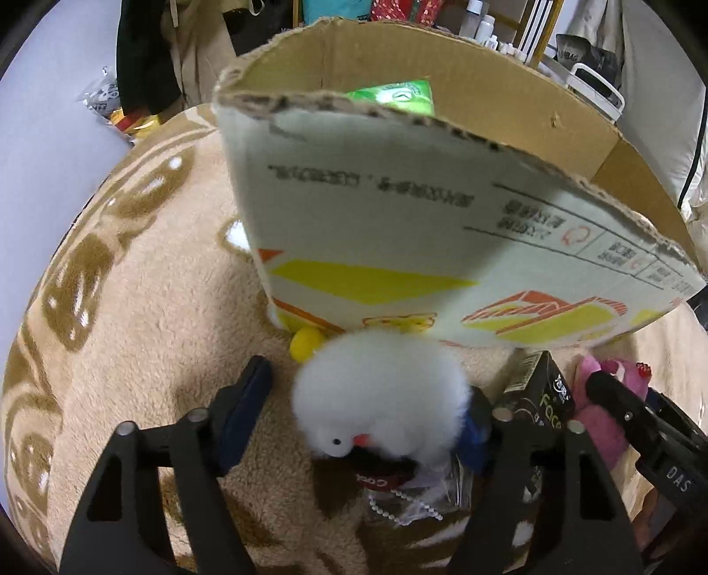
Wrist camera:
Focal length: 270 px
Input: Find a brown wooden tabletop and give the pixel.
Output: This image doesn't seem to have a brown wooden tabletop in it.
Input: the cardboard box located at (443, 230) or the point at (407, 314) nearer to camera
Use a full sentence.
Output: Of the cardboard box located at (443, 230) and the point at (407, 314), the lower depth value goes to the cardboard box located at (443, 230).
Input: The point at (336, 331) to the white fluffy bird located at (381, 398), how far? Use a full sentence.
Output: As the crow flies, the point at (336, 331) to the white fluffy bird located at (381, 398) is 0.043 m.
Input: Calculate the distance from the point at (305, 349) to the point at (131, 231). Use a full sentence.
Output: The vector from the point at (305, 349) to the point at (131, 231) has a length of 0.165 m.
